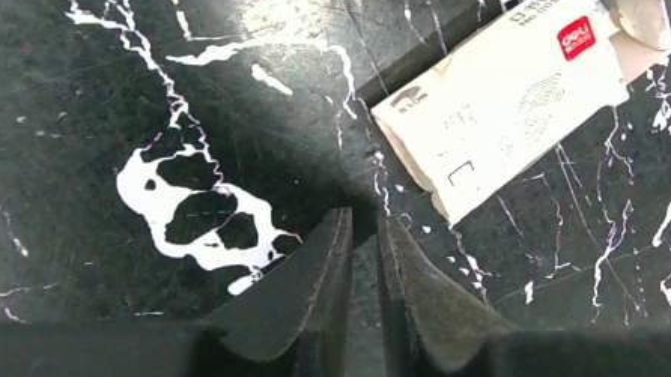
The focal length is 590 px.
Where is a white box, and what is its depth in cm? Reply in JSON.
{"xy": [558, 59], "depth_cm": 13.4}
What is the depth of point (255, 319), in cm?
8.0
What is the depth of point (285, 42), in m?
0.126
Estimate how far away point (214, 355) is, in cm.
4.0
